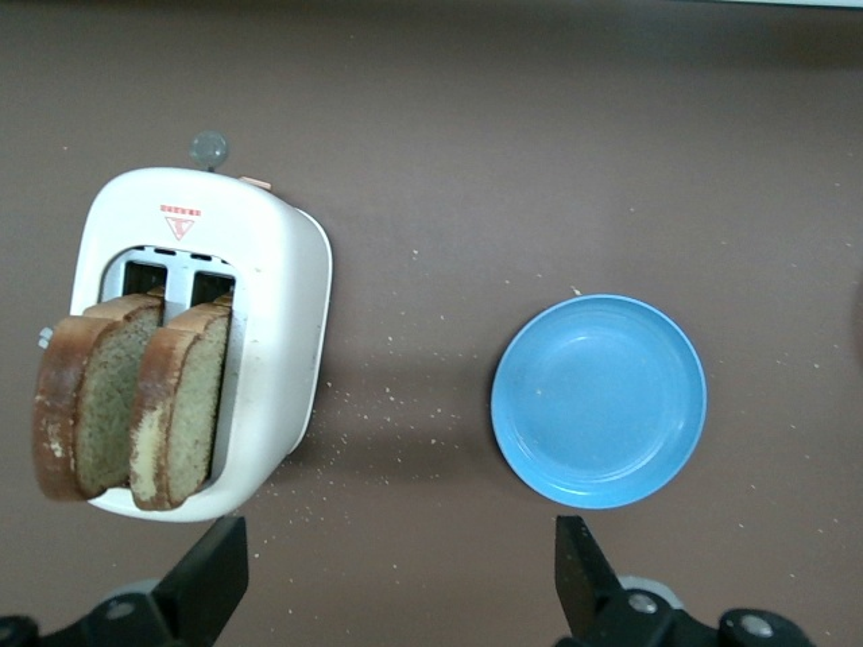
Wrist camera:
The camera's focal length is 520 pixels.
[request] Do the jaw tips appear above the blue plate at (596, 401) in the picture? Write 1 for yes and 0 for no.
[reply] 0.
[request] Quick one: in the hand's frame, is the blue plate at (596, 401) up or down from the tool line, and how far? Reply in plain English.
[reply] The TCP, moving up or down in gripper coordinates to center on the blue plate at (596, 401), needs to go 0.034 meters down.
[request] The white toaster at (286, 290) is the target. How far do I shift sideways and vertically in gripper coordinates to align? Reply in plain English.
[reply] To center the white toaster at (286, 290) on the tool axis, the gripper moves 0.084 meters to the left and 0.072 meters up.
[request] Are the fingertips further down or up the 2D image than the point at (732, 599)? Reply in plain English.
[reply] The fingertips are further up in the 2D image.
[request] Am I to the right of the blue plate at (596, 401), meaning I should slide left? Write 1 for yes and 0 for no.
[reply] 0
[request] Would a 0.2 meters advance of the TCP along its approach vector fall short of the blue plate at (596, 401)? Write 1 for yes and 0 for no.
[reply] 1
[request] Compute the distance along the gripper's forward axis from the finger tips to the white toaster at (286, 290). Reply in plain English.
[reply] Along where the gripper points, the separation between its tips and the white toaster at (286, 290) is 0.170 meters.
